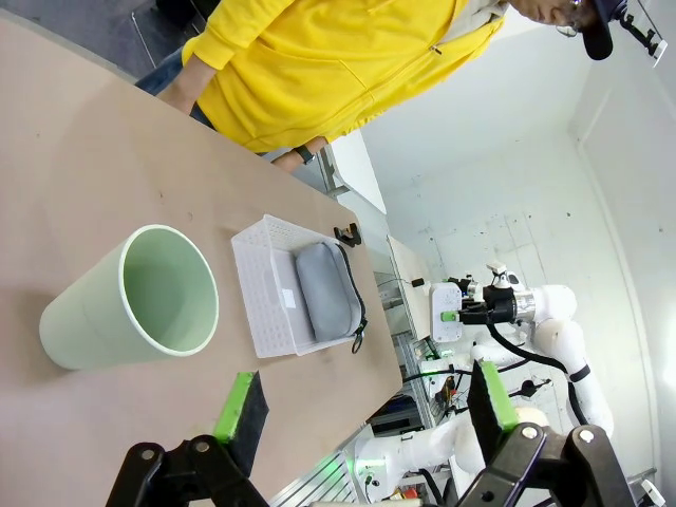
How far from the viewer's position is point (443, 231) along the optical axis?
11.808 feet

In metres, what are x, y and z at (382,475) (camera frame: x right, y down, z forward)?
(0.125, 0.605, 0.949)

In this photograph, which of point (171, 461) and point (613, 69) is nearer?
point (171, 461)

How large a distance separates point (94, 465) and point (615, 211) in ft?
12.603

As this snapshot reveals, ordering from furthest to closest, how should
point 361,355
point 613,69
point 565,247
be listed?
1. point 565,247
2. point 613,69
3. point 361,355

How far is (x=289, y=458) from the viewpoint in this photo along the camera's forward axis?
52.9 centimetres

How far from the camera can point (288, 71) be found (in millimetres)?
629

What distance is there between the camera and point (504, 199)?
3414mm

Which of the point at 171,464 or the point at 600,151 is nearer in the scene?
the point at 171,464

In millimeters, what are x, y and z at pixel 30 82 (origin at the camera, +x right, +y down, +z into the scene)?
(-340, -195, 289)

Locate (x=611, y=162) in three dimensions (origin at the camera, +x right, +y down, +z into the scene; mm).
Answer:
(2378, -848, 2665)

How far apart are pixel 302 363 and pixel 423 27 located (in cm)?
64.2

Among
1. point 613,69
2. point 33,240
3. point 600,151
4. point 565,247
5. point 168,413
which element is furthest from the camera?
point 565,247

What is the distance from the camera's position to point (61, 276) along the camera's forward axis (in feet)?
0.979

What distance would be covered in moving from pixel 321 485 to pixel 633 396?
3.469 m

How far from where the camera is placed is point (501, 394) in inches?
4.24

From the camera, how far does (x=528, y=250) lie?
3280 mm

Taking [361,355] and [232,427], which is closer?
[232,427]

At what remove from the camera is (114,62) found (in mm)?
1457

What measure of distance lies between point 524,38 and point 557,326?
2140 millimetres

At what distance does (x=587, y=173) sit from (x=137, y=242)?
3925 millimetres

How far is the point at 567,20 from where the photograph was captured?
538 mm

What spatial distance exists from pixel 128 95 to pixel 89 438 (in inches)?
17.05
